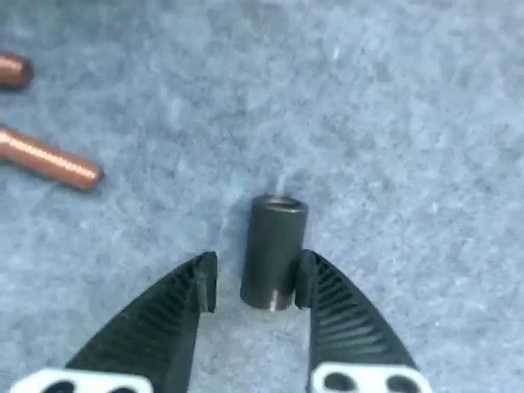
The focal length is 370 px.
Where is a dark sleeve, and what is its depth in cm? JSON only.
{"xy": [272, 246], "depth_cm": 12.3}
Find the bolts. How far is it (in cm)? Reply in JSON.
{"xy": [49, 160], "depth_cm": 12.2}
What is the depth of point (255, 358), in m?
0.15
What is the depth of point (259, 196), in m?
0.13
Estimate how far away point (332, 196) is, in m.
0.13
